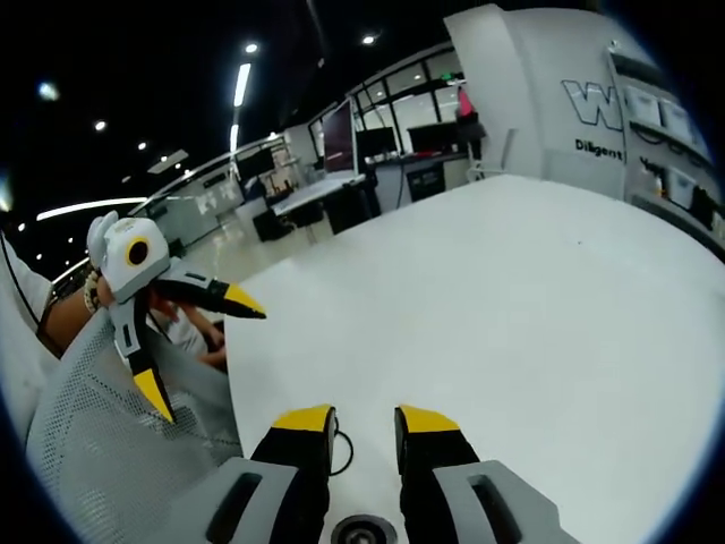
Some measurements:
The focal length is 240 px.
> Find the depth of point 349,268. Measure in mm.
Point 349,268 sits about 423 millimetres away.
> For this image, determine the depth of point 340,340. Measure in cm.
27.6 centimetres from the camera.
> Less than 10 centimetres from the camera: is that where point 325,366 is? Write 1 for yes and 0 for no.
0
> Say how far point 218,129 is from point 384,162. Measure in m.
It comes to 3.591 metres.
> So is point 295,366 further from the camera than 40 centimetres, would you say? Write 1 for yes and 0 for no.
0
